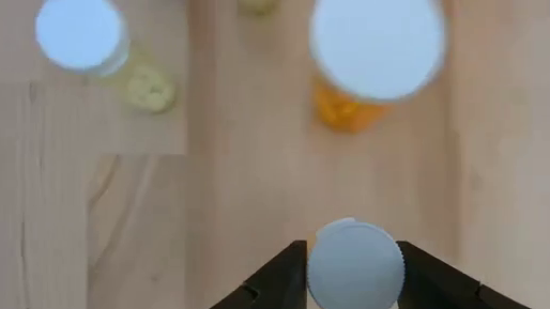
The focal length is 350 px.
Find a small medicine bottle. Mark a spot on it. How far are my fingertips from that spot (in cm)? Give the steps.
Where the fingertips would meet: at (354, 253), depth ≈ 10.9 cm
Small medicine bottle: at (378, 37), depth ≈ 11.6 cm
Ahead = object depth − fingertip depth = 11.6 − 10.9 = 0.7 cm
Right of the fingertips ≈ 0.9 cm
Down from the fingertips ≈ -7.1 cm
Distance = √(ahead² + right² + down²) = √(0.7² + 0.9² + (-7.1)²) = 7.2 cm
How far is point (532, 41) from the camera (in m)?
0.193
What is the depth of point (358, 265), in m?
0.094
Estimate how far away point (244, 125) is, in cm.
17.6
